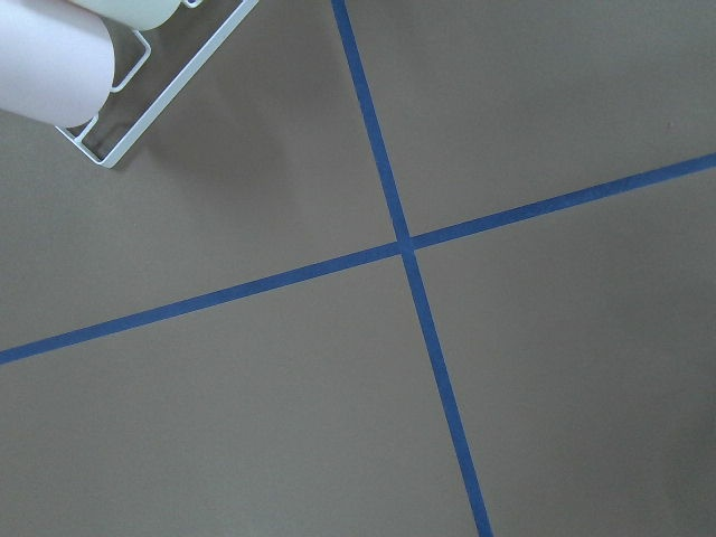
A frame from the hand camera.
At what distance from the camera does point (430,68) appear?
1: 30.6 inches
2: 15.1 inches
3: 43.4 inches
4: 21.5 inches
Answer: 2
How much distance separates the camera from point (254,410)?
1: 41.4 inches
2: 15.4 inches
3: 25.3 inches
Answer: 2
Depth reading at point (367,97)?
1: 10.2 inches
2: 22.9 inches
3: 15.3 inches
Answer: 3
Could you estimate how far point (129,157) is from the camera?
1: 15.8 inches
2: 8.8 inches
3: 4.9 inches
4: 28.4 inches
Answer: 1
How much distance separates the camera from point (168,273)?
1: 29.0 inches
2: 15.7 inches
3: 8.5 inches
4: 4.6 inches
Answer: 2
